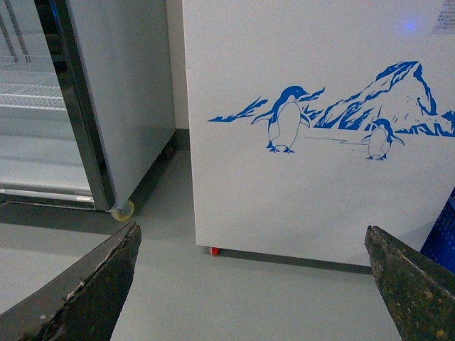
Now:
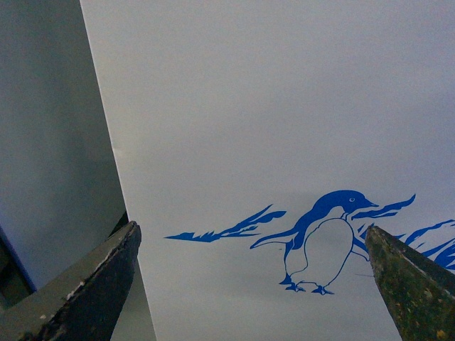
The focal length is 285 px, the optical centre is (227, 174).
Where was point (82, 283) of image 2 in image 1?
on the gripper
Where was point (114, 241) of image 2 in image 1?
on the gripper
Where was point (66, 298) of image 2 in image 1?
on the gripper
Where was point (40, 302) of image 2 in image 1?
on the gripper
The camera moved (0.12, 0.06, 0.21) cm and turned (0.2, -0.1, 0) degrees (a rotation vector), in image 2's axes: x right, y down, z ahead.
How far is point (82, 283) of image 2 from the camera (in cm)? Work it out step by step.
Same point in image 1: it moves with the camera, so can't triangulate
Estimated depth: about 6.9 cm
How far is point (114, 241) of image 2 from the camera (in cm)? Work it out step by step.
Same point in image 1: it moves with the camera, so can't triangulate
Estimated depth: about 8.6 cm
